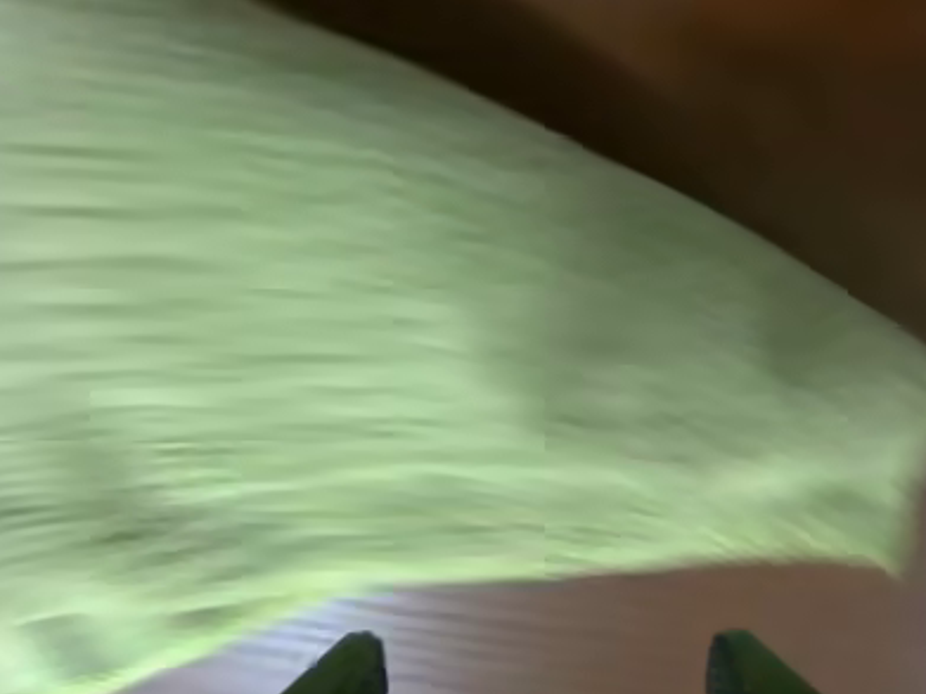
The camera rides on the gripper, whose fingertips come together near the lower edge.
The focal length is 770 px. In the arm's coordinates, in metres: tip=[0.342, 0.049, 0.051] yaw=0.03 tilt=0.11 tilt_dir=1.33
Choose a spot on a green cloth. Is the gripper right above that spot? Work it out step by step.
Green cloth: pixel (264, 344)
Spot straight below the gripper: (530, 479)
Error right in the image ≈ -0.050 m
Error up in the image ≈ 0.029 m
Image right, in the arm's axes = (cos(yaw), sin(yaw)) = (cos(0.03), sin(0.03)) = (1.000, 0.030)
Image up, in the arm's axes = (-sin(yaw), cos(yaw)) = (-0.030, 1.000)
Move = error right × image right + error up × image up = -0.050 × (1.000, 0.030) + 0.029 × (-0.030, 1.000) = (-0.051, 0.028) m
New position = tip + move = (0.342, 0.049) + (-0.051, 0.028) = (0.291, 0.077) m
Distance to move = √((-0.051)² + 0.028²) = 0.058 m
Lined up (within 0.02 m)? 0.058 ≥ 0.02, so no
